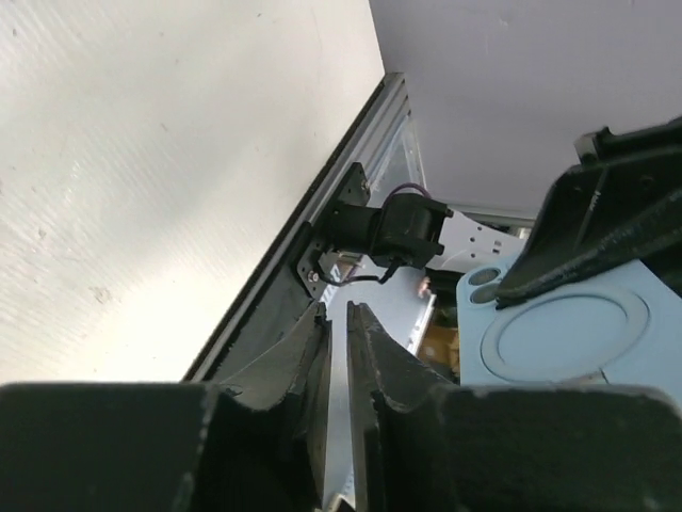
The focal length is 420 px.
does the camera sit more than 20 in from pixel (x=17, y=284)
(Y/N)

N

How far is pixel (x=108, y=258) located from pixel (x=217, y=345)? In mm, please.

149

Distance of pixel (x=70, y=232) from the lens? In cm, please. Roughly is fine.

27

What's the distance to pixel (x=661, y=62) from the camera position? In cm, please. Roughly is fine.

55

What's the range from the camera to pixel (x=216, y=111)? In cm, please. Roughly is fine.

37

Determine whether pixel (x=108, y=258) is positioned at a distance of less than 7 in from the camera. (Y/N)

N

